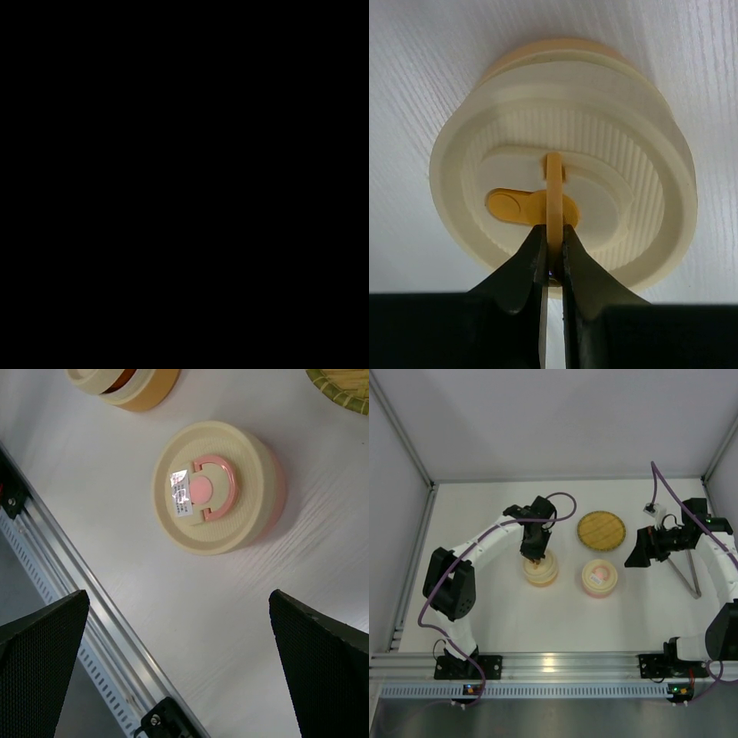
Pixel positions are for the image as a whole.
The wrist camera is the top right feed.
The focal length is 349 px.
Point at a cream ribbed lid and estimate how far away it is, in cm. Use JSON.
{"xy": [618, 142], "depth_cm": 13.4}
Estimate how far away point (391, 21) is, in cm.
17.3
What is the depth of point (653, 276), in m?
0.162
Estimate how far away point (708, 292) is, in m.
0.297
